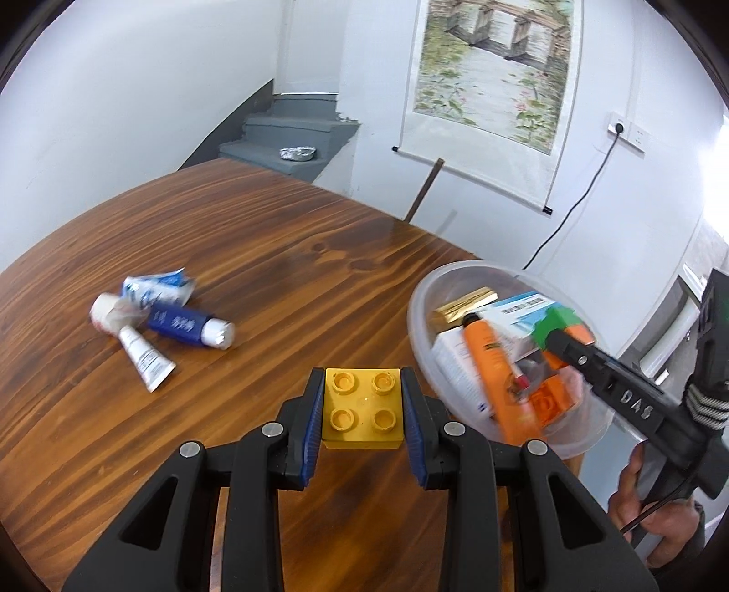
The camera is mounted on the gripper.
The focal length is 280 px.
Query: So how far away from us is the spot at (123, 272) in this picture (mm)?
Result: 268
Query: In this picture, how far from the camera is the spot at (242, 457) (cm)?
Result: 6.0
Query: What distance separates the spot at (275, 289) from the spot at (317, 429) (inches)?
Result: 8.2
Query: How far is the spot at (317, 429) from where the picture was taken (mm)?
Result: 86
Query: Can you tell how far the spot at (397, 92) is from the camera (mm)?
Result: 1034
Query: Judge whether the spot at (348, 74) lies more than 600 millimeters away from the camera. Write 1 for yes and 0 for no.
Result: 1
